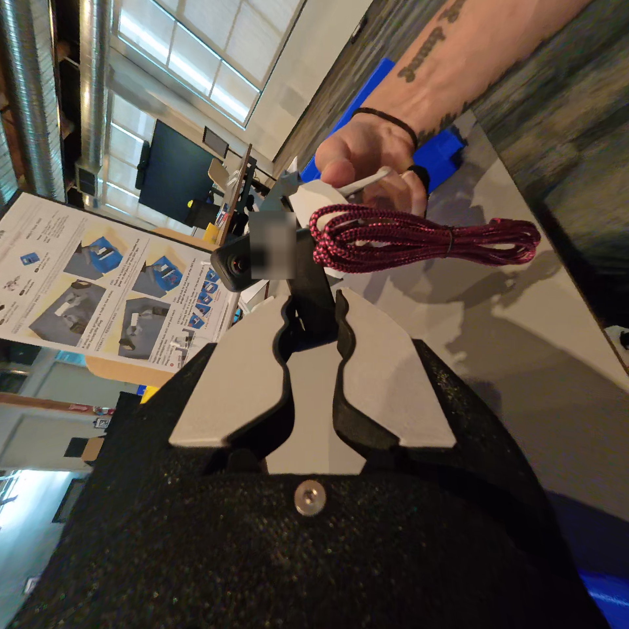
Operator: Give me the depth of the point at (152, 78). Use centimetres. Number only.
Robot: 430
Operator: From the camera's point of view, is the grey table near (476, 357) or the printed instruction sheet near (102, 279) farther away?
Robot: printed instruction sheet
Operator: Now find how far the blue plastic bin near (439, 153) is from the grey table near (476, 357). Use centimetres. Number only.
Robot: 24
